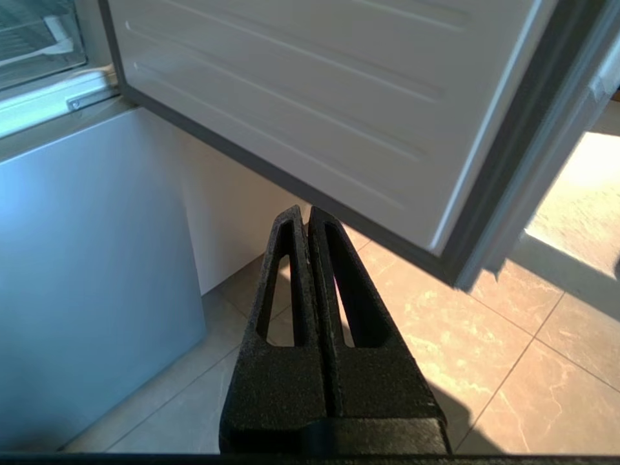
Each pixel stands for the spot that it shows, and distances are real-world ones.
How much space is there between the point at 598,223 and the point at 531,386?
96.8cm

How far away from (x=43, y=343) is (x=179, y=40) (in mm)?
639

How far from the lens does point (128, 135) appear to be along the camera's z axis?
67.5 cm

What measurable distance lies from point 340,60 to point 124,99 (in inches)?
18.49

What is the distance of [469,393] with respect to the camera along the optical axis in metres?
1.202

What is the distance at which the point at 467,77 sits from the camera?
1.033 ft

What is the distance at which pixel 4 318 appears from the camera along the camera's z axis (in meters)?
0.669

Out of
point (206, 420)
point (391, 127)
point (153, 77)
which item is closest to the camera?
point (391, 127)

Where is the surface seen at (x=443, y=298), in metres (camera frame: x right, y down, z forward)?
(0.434, 0.218, 1.413)

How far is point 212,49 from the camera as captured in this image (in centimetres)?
45.3

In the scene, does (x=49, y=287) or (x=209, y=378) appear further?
(x=209, y=378)

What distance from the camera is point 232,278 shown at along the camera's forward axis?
1381 mm

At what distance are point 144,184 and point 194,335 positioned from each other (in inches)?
22.38

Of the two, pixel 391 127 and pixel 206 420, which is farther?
pixel 206 420

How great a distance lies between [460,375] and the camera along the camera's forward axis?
4.048 feet

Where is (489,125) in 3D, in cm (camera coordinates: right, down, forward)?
(13.5, -8.1, 32.8)

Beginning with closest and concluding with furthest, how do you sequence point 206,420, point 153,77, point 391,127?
1. point 391,127
2. point 153,77
3. point 206,420

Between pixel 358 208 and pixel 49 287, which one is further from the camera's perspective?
pixel 49 287

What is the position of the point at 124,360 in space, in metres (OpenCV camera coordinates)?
(-0.456, 0.316, 0.983)

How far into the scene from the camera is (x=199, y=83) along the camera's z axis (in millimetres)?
502

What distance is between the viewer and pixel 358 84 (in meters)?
0.364

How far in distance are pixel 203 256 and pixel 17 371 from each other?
510 millimetres

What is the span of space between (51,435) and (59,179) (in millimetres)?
682
